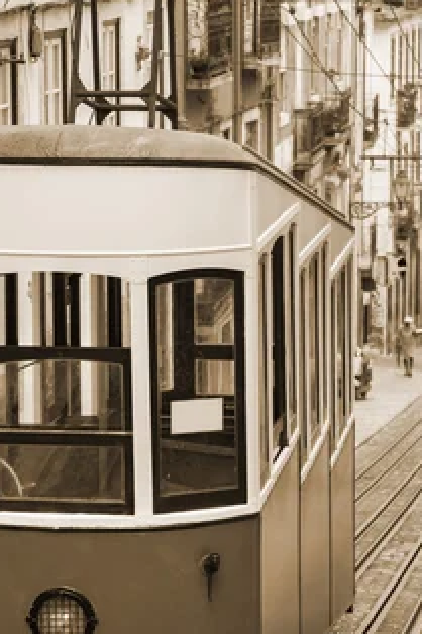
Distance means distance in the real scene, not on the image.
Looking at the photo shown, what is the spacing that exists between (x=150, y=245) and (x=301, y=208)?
1787mm

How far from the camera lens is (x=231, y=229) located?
8691 mm

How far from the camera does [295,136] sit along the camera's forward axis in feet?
125

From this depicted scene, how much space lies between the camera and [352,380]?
41.6 feet

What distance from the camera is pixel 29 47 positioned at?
1839 cm

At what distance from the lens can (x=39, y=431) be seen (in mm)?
8505

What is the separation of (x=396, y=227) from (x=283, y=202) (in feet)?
157

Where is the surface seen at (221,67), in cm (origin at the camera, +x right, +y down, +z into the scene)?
(14, -351, 2827)

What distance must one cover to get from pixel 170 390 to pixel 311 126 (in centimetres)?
3032

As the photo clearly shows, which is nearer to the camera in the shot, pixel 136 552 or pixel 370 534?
pixel 136 552

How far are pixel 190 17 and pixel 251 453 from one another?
64.4 feet

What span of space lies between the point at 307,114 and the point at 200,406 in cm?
2999

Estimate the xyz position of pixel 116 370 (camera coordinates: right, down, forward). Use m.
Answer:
(-0.40, 0.23, 8.48)

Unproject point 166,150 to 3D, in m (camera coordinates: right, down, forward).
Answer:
(-0.19, -0.71, 8.60)

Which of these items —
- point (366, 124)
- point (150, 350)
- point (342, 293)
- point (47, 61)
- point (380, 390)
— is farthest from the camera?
point (366, 124)

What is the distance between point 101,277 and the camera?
8.53 m

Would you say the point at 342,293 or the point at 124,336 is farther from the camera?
the point at 342,293

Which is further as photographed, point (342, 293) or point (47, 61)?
point (47, 61)

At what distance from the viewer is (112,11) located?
22.5m

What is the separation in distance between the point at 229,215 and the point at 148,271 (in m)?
0.45

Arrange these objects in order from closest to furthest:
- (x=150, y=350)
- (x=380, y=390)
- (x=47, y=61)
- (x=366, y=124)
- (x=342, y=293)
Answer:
(x=150, y=350) < (x=342, y=293) < (x=47, y=61) < (x=380, y=390) < (x=366, y=124)

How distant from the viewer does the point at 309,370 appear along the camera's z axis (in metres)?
10.4

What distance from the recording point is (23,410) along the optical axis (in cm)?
854
